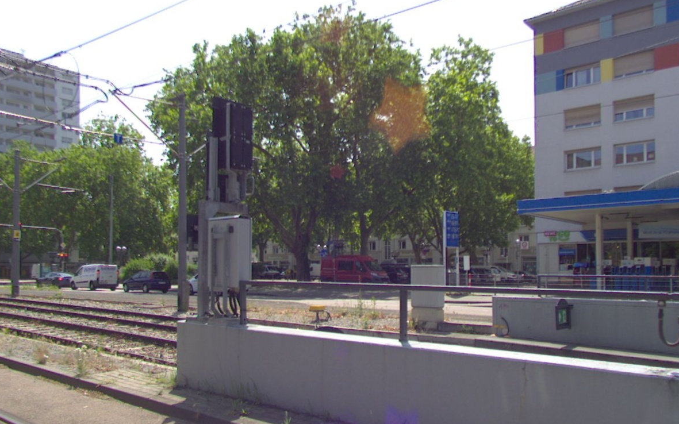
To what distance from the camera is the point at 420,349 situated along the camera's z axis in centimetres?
1249

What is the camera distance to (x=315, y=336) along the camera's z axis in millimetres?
14221

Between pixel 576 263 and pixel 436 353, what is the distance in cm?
3063

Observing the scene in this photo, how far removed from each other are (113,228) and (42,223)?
817 centimetres

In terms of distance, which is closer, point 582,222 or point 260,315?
point 260,315

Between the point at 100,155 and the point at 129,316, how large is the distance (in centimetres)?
5957

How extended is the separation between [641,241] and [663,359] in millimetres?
30223

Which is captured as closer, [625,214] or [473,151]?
[625,214]

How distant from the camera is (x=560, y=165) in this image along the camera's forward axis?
40.5 m

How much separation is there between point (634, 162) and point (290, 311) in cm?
3378

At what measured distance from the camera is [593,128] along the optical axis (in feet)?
130

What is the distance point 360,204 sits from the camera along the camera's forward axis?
136 ft

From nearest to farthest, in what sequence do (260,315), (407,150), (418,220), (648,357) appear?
(648,357) → (260,315) → (407,150) → (418,220)

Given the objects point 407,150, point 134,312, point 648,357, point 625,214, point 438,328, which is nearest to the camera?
point 648,357

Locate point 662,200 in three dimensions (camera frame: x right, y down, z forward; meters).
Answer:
(14.67, -0.48, 26.31)

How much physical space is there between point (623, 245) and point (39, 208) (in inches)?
2447

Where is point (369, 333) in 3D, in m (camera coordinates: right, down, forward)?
(0.71, 2.80, 13.44)

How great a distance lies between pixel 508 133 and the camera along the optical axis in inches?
1974

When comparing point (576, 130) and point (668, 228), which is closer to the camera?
point (668, 228)

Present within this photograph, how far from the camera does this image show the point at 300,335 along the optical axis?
1468 cm

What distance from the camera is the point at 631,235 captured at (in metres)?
36.5

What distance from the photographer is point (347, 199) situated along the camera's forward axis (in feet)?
142

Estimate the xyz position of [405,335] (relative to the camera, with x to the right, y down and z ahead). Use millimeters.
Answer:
(1492, 2741, 12901)
